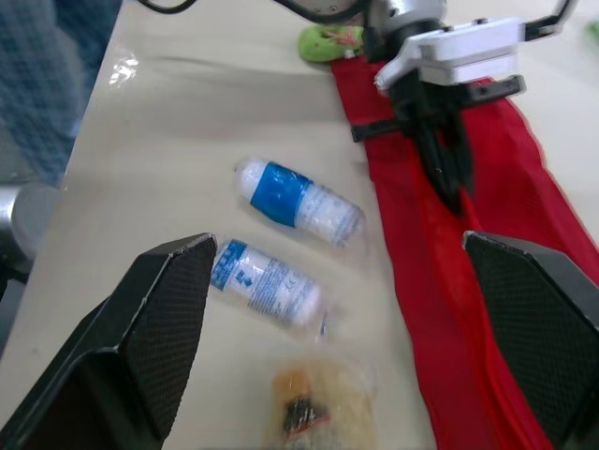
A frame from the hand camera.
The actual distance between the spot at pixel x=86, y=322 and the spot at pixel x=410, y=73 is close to 248 millimetres.
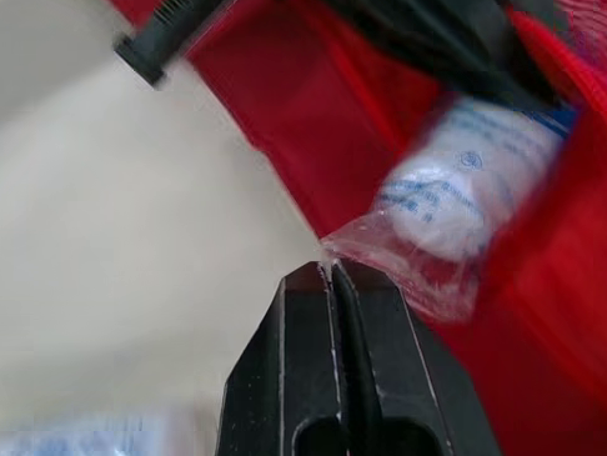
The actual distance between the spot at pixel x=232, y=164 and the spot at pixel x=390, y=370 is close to 104 millimetres.
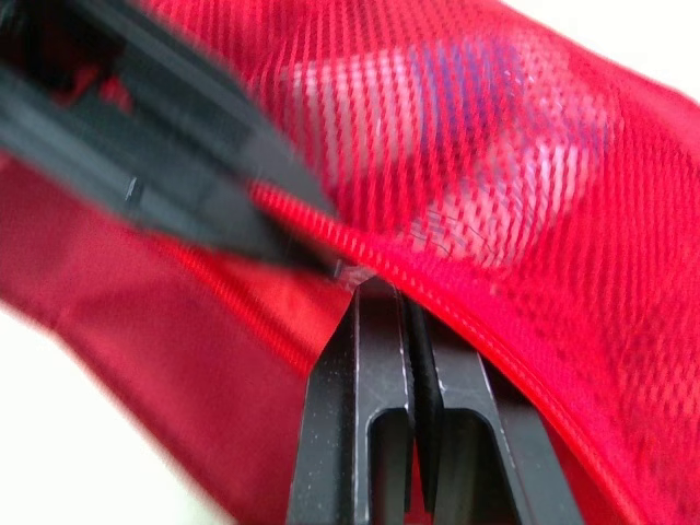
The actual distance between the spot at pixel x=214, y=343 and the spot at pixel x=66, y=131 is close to 55 millimetres.
